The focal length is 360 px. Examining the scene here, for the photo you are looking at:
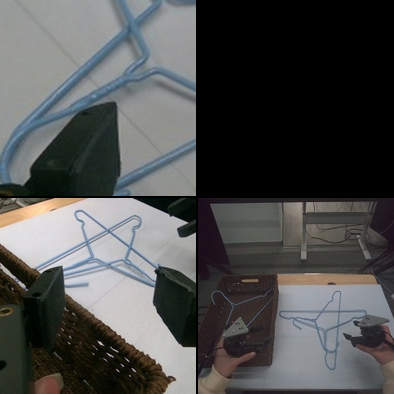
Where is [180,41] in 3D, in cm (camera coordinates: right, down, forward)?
(5.3, -3.7, 23.0)

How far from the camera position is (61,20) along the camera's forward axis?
0.248 meters

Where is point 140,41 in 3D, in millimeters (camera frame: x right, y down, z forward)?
(27, -35, 225)

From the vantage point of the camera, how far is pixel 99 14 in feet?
0.817

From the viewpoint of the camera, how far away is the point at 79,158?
0.242ft

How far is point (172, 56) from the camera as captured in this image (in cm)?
22.4

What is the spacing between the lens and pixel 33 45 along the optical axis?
0.238 m

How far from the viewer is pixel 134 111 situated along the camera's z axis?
20.5 centimetres

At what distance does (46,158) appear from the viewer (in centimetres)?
7.5

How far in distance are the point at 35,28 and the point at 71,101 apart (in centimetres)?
6.1

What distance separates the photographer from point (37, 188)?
0.236 feet

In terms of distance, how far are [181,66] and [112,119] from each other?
5.32 inches

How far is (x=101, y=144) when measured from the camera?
0.085m

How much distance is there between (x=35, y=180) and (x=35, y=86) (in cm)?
15.2

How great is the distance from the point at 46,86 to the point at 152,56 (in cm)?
6.5

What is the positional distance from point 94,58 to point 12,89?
4.9cm

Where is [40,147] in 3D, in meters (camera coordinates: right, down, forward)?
(-0.028, 0.026, 0.198)

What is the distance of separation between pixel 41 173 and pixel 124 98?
0.143m
